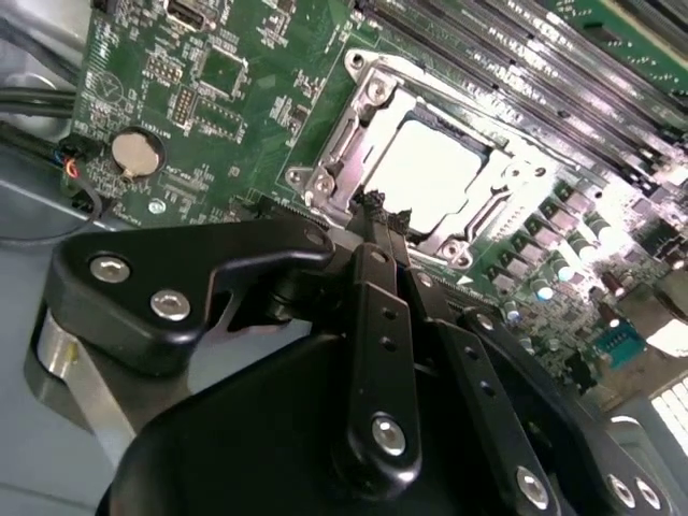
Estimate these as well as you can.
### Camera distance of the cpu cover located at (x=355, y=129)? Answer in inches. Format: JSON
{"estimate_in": 6.9}

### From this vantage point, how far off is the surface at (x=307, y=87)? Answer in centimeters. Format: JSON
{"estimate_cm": 17.2}

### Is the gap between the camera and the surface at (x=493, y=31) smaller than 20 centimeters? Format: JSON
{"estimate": true}

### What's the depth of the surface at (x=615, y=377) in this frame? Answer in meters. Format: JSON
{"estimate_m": 0.238}

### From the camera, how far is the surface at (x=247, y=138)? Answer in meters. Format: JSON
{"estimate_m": 0.185}

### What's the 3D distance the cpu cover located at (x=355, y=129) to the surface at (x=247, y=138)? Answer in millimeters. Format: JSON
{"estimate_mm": 47}

